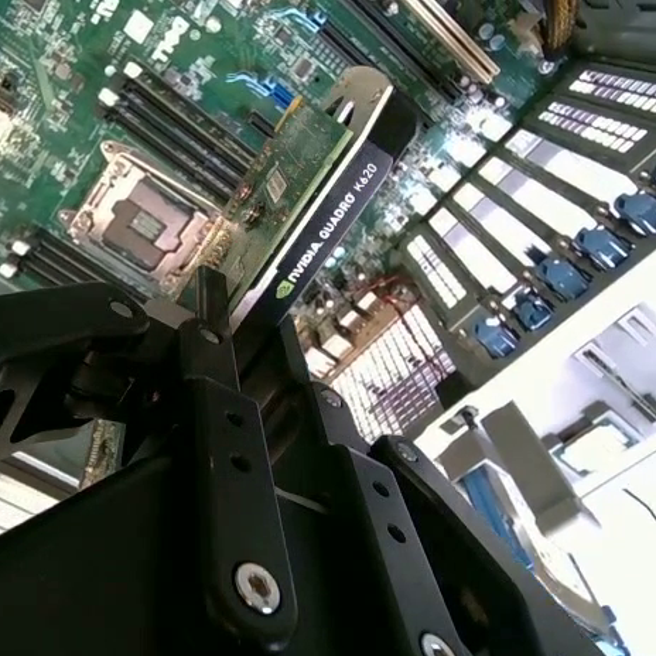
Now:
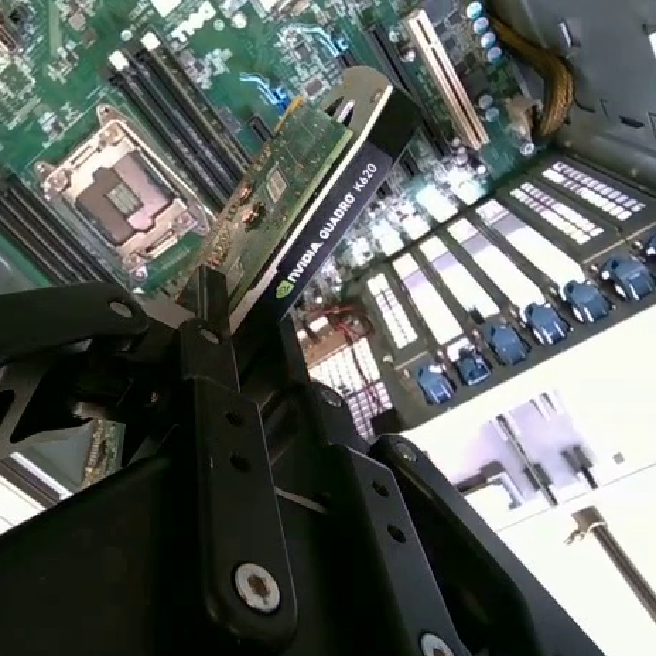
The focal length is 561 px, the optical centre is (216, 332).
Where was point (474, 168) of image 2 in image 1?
[492, 103]
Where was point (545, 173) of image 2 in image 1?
[572, 86]
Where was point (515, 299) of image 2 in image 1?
[563, 229]
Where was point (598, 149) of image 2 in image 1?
[624, 45]
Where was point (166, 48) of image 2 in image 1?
[150, 72]
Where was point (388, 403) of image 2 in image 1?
[451, 367]
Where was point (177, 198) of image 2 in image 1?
[196, 212]
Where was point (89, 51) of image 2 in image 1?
[81, 95]
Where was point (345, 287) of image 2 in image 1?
[386, 257]
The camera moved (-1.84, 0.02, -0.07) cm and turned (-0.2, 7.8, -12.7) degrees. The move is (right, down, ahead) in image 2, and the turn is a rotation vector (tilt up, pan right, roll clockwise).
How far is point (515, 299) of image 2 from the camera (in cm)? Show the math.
Match in image 1: (563, 229)
Lens distortion: small
Without the rotation = (563, 229) rotated by (0.2, -7.8, 12.7) degrees = (479, 300)
Disparity in x = 479 - 515 = -36 px
Pixels from centre = 479 - 216 = 263 px
Depth = (focal length * move right - pixels from centre * move ahead) / disparity = (561 * (-1.84) - 263 * (-0.07)) / (-36) = (-1032.24 - (-18.41)) / (-36) = -1013.83 / (-36) = 28.2 cm
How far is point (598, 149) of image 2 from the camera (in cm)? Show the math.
Match in image 1: (624, 45)
Lens distortion: small
Without the rotation = (624, 45) rotated by (0.2, -7.8, 12.7) degrees = (565, 148)
Disparity in x = 565 - 598 = -33 px
Pixels from centre = 565 - 216 = 349 px
Depth = (focal length * move right - pixels from centre * move ahead) / disparity = (561 * (-1.84) - 349 * (-0.07)) / (-33) = (-1032.24 - (-24.43)) / (-33) = -1007.81 / (-33) = 30.5 cm
